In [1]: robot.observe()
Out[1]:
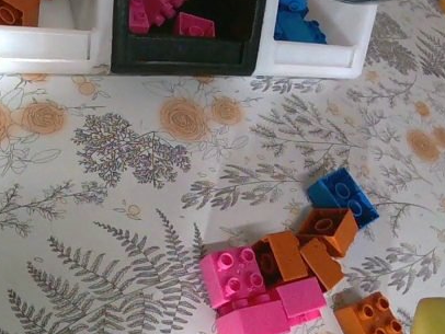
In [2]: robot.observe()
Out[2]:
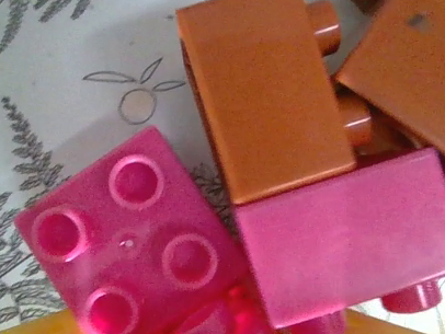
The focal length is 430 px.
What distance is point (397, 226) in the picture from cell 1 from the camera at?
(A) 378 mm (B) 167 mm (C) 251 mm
(A)
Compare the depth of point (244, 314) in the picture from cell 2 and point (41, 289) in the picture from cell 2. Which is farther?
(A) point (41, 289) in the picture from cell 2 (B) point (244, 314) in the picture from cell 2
(A)
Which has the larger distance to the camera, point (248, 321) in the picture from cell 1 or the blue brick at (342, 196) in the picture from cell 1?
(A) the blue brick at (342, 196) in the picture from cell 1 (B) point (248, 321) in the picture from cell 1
(A)
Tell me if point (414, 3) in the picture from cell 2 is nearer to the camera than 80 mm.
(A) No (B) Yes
(B)
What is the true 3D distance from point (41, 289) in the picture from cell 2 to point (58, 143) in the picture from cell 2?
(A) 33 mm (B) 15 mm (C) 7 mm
(A)
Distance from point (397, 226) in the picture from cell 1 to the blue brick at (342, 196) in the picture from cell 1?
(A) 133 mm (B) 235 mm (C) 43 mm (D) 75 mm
(D)
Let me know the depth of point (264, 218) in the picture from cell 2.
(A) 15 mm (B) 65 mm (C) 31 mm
(B)
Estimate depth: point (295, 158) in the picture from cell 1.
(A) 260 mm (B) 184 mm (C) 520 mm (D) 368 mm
(D)
